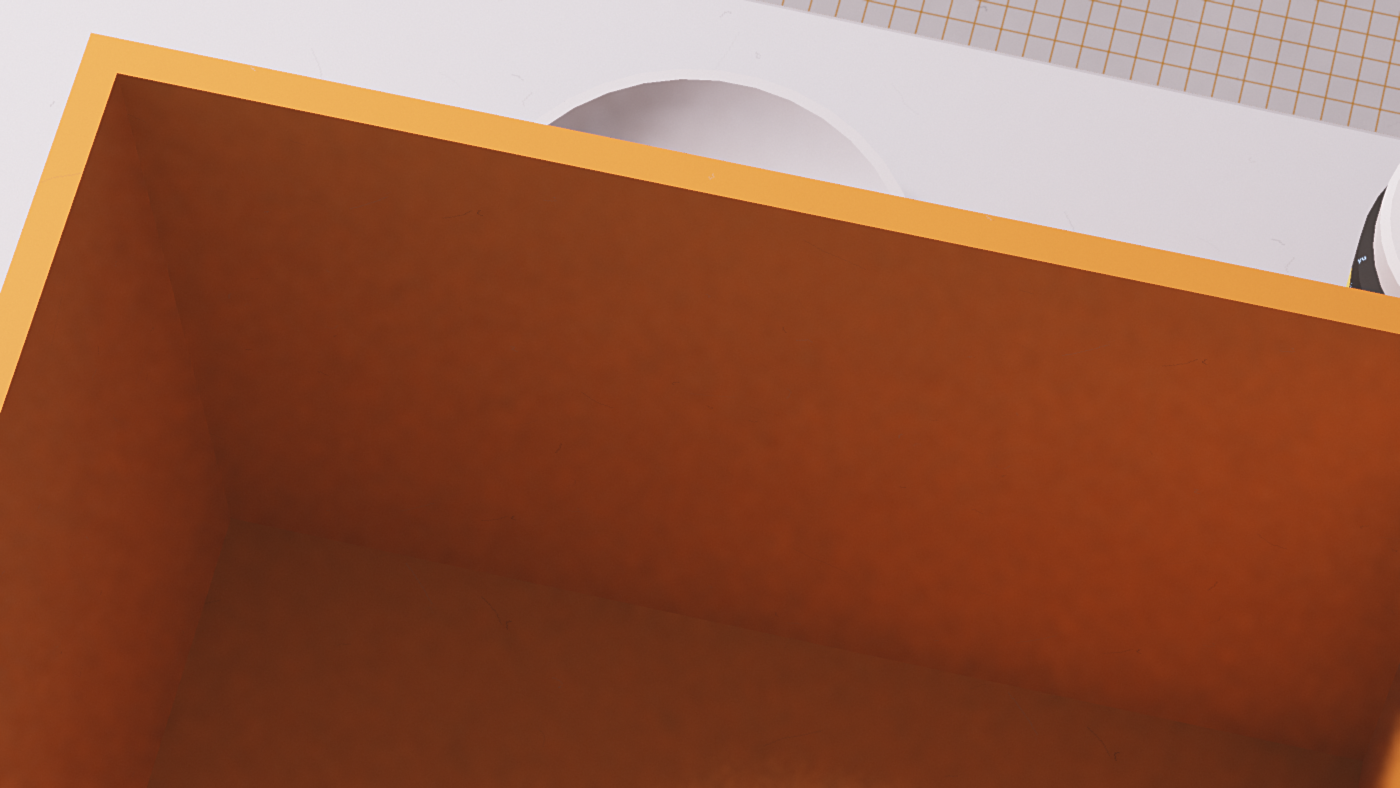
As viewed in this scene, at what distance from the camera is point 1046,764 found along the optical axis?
1.012 m

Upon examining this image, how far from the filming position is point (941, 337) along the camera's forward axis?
867 millimetres

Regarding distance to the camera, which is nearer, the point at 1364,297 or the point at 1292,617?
the point at 1364,297

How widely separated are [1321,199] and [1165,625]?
0.539 feet

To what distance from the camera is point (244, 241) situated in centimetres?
90.3

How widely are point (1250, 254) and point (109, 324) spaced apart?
33.0 centimetres

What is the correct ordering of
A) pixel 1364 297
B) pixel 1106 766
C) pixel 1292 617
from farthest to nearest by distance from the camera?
pixel 1106 766, pixel 1292 617, pixel 1364 297

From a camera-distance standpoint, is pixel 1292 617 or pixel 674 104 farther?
pixel 674 104

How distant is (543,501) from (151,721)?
0.356 ft

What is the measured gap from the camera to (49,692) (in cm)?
89.8

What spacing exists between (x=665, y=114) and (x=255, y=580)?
0.158 metres

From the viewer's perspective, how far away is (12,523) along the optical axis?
840mm

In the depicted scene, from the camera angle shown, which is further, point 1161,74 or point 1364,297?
point 1161,74

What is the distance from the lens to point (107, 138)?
85.1 centimetres

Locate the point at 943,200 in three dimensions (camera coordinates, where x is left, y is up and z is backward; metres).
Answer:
(-0.063, 0.050, -1.085)

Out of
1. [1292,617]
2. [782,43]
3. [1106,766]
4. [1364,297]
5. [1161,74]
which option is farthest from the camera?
[1161,74]

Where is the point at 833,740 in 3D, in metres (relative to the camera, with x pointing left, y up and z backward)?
(-0.032, -0.084, -1.016)

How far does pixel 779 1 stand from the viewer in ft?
6.617

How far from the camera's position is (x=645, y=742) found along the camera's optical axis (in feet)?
3.332

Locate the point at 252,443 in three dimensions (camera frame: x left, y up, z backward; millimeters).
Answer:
(107, -12, -998)

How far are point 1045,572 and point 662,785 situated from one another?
0.379 feet

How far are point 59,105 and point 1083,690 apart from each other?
311 millimetres

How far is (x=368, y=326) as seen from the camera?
92.6cm
